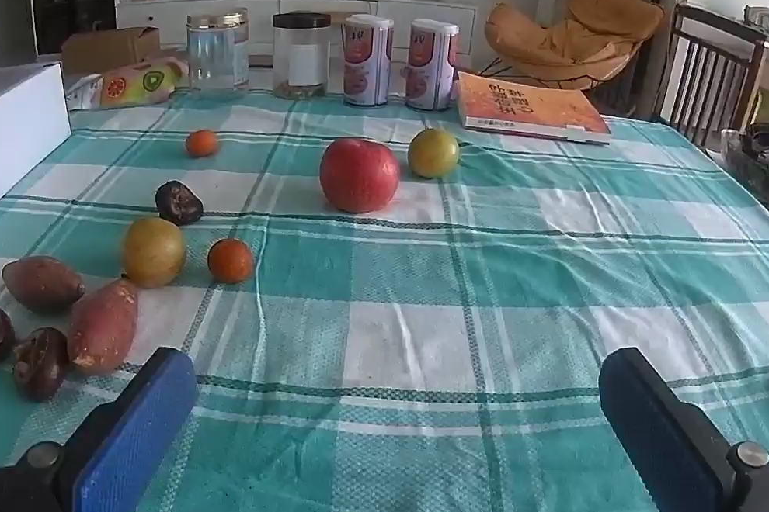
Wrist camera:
### Suppose the picture is reflected across a vertical line. Would the reddish sweet potato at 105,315 then sit to the left or right of the yellow-green fruit at 433,150?
right

### Looking from the camera, on which side of the yellow-green fruit at 433,150 would you fail to find the reddish sweet potato, right or left?
right

### If the image is revealed gradually from the bottom up, which of the book or the reddish sweet potato appears first?
the reddish sweet potato

### In a re-render with exponential distance fog, which would show stronger contrast, the reddish sweet potato or the book?
the reddish sweet potato

